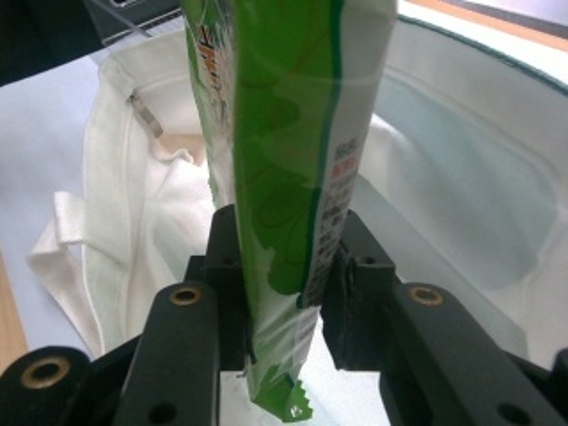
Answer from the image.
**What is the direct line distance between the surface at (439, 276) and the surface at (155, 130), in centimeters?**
~20.0 centimeters

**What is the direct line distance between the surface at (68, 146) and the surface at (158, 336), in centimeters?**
~35.0 centimeters

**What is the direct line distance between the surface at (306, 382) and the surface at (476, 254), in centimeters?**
~10.9 centimeters

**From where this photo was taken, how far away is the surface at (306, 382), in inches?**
~8.0 inches

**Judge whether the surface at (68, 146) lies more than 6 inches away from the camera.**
yes

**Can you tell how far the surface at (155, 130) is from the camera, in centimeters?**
~26.1 centimeters

